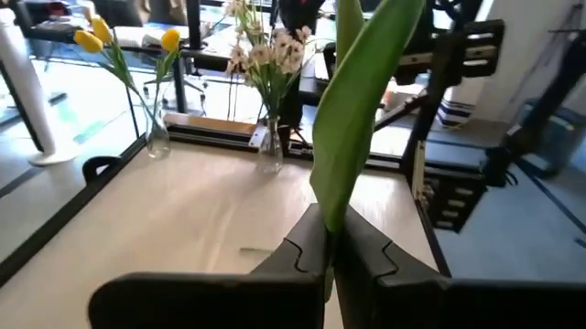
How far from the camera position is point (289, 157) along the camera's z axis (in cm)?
83.0

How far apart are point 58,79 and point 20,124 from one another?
0.943m

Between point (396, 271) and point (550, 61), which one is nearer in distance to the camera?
point (396, 271)

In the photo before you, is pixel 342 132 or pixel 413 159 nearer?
pixel 342 132

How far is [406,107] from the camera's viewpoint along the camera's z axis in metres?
0.719

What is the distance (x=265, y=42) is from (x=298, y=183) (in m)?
0.333

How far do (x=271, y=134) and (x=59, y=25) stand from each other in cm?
205.2

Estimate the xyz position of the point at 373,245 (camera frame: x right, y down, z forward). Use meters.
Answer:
(0.019, 0.019, 0.073)

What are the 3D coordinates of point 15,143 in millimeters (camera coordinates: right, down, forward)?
(-1998, -168, 2089)

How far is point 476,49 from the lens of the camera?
0.294 metres

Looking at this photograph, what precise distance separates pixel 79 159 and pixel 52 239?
6.086ft

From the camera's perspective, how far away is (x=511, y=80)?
9.240 feet

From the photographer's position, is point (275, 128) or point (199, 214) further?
point (275, 128)

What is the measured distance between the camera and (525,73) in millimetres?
2747

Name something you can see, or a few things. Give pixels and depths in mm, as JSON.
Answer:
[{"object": "green leaf", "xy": [341, 197], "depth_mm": 90}]

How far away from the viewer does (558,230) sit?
7.050 feet

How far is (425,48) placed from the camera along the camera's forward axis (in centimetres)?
30.8

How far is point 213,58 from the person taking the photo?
107.0 centimetres
